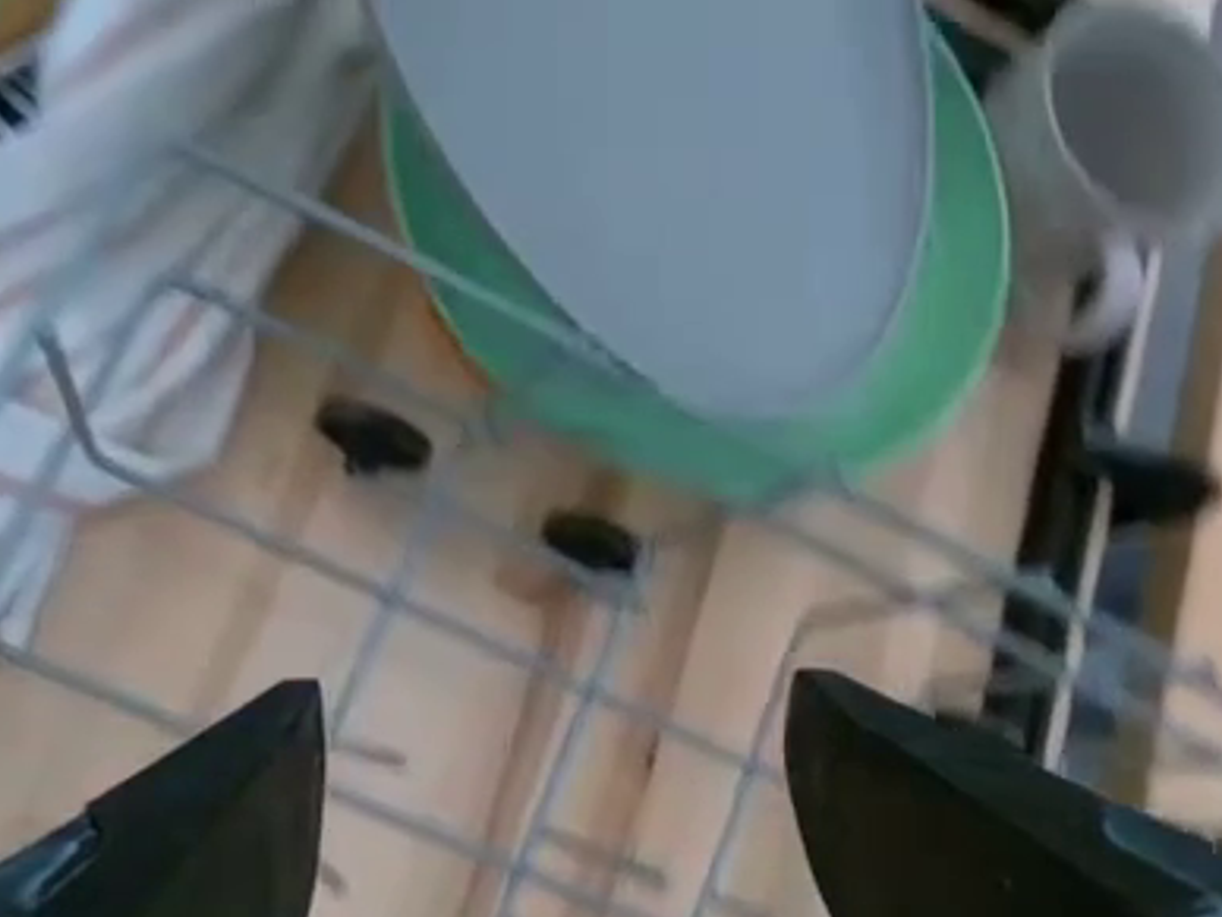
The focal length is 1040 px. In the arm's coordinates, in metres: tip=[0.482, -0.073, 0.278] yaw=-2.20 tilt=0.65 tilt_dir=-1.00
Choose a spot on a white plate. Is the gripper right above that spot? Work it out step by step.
White plate: at (685, 140)
Where the gripper would land: (285, 797)
Gap right in the image ≈ 0.114 m
Gap up in the image ≈ 0.216 m
Image right, in the arm's axes = (cos(yaw), sin(yaw)) = (cos(-2.20), sin(-2.20)) = (-0.589, -0.808)
Image up, in the arm's axes = (-sin(yaw), cos(yaw)) = (0.808, -0.589)
Move = gap right × image right + gap up × image up = 0.114 × (-0.589, -0.808) + 0.216 × (0.808, -0.589) = (0.107, -0.219) m
New position = tip + move = (0.482, -0.073) + (0.107, -0.219) = (0.589, -0.292) m
Distance to move = √(0.107² + (-0.219)²) = 0.244 m
Lined up (within 0.02 m)? 0.244 ≥ 0.02, so no
